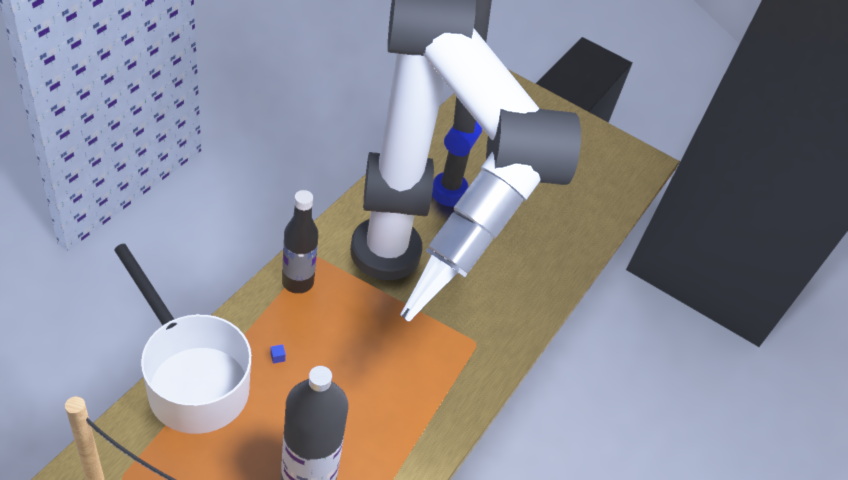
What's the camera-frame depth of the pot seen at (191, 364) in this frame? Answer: It's about 156 cm away.
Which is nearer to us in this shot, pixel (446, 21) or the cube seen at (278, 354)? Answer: Pixel (446, 21), I think.
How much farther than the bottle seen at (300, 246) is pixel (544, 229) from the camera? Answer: My estimate is 30 cm.
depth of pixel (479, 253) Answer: About 129 cm from the camera.
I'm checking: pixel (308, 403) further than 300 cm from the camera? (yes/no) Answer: no
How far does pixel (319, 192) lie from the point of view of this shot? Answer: Approximately 307 cm.
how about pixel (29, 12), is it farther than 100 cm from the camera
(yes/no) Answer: yes
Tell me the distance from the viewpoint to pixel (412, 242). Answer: Estimated at 177 cm.
